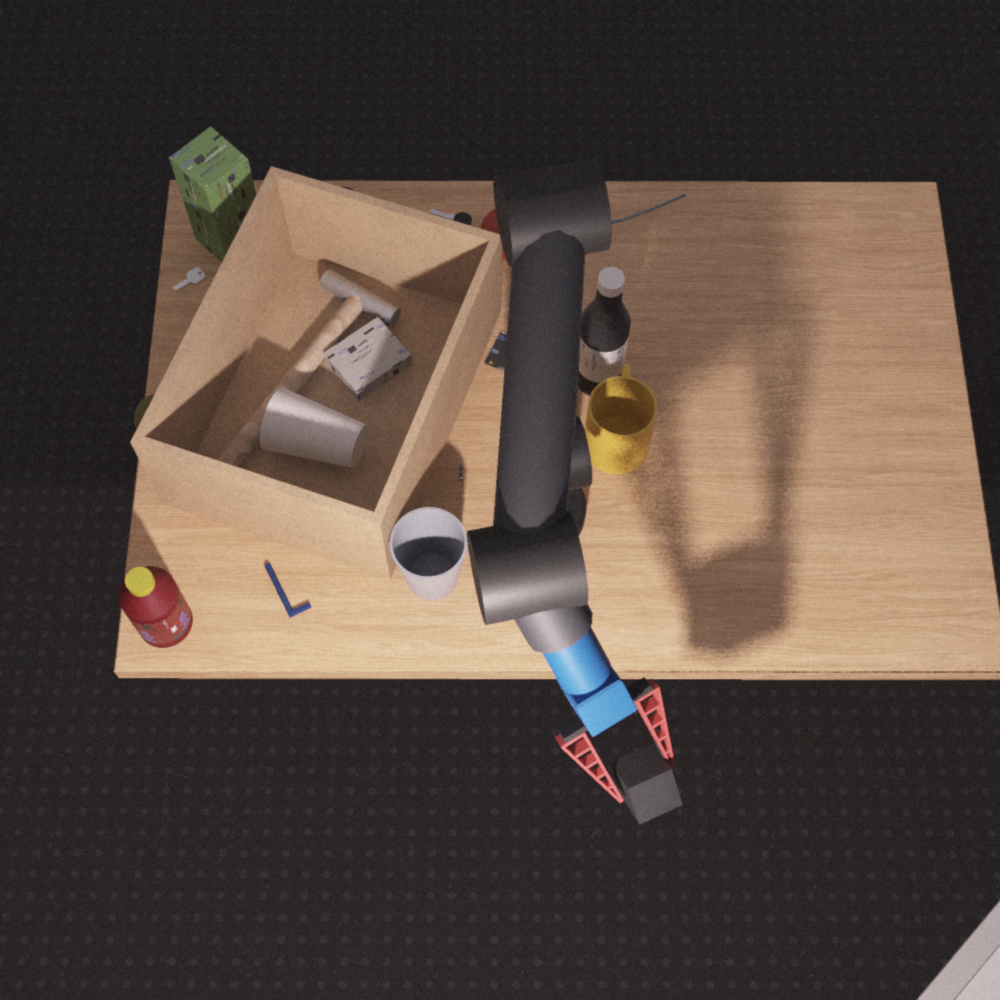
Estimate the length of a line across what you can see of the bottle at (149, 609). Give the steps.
Real size ~ 6.3 cm
Edge pixels: (130, 621), (180, 591)
Size in pixels = sqrt((180 - 130)**2 + (621 - 591)**2) = 58 px
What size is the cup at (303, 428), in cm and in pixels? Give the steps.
Real size ~ 12.5 cm
Edge pixels: (264, 415), (363, 448)
Size in pixels = sqrt((363 - 264)**2 + (448 - 415)**2) = 104 px
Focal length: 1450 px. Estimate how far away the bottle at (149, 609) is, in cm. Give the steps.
Depth = focal length * real size / size in pixels = 1450 * 6.3 / 58 = 157.5 cm
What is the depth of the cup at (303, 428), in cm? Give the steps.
Depth = focal length * real size / size in pixels = 1450 * 12.5 / 104 = 174.3 cm
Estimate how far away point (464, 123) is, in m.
2.925
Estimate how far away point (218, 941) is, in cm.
227.5
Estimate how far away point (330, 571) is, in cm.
174.0
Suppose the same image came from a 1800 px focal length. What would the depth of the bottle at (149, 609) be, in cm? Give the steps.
Depth = focal length * real size / size in pixels = 1800 * 6.3 / 58 = 195.5 cm
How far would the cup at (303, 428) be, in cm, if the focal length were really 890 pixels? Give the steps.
Depth = focal length * real size / size in pixels = 890 * 12.5 / 104 = 107.0 cm
